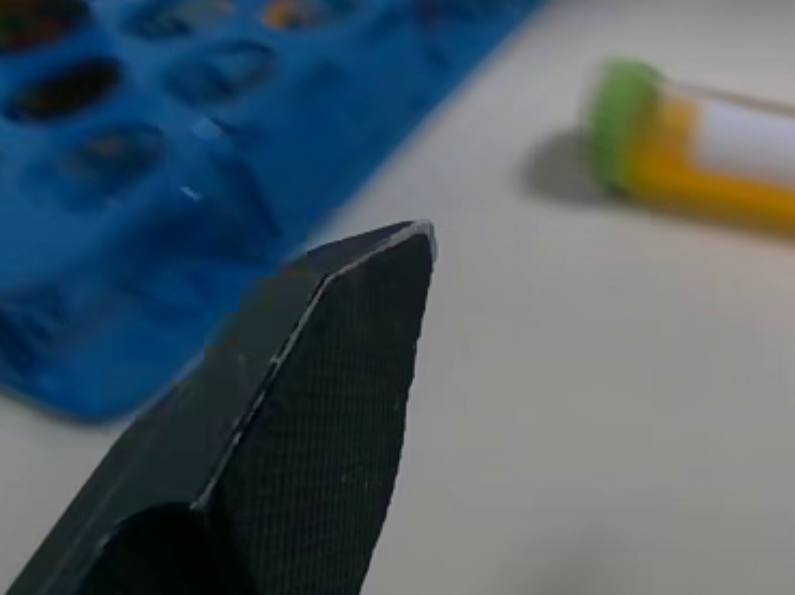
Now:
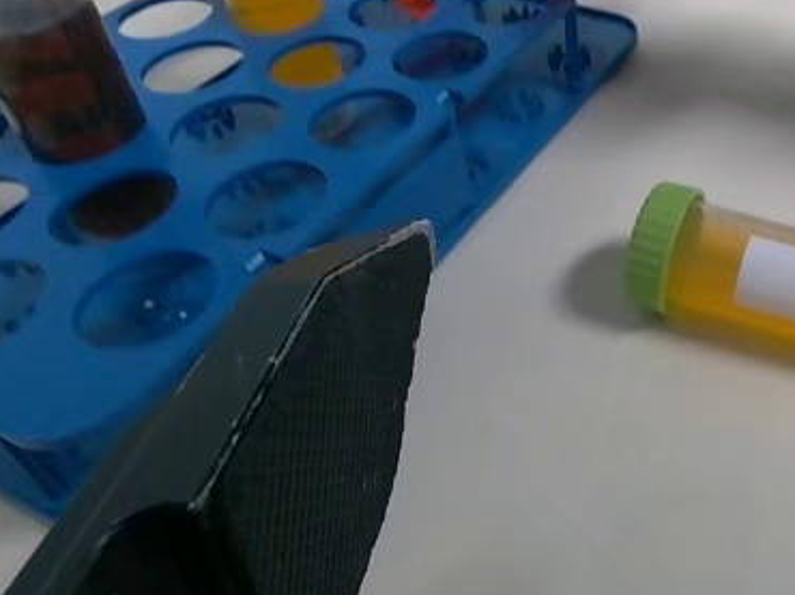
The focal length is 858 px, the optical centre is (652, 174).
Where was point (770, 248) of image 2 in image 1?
[726, 119]
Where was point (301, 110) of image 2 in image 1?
out of view
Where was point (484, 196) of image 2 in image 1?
[443, 89]
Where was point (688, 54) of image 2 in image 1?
out of view
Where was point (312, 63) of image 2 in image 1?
out of view
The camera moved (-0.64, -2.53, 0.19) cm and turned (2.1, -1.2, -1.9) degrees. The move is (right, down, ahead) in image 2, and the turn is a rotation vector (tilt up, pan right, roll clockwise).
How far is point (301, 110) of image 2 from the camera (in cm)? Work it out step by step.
In image 1: out of view, so can't triangulate
Estimated depth ≈ 23.2 cm
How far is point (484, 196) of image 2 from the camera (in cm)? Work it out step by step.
In image 1: (443, 89)
Lens distortion: small
Without the rotation = (443, 89) rotated by (-2.1, 1.2, 1.9) degrees = (465, 114)
Shift in y = 114 − 196 = -82 px
Pixels from centre = 114 − 174 = -60 px
Depth = (focal length × move down − pixels from centre × move ahead) / shift = (858 × (-2.53) − (-60) × 0.19) / (-82) = (-2170.74 − (-11.4)) / (-82) = -2159.34 / (-82) = 26.3 cm
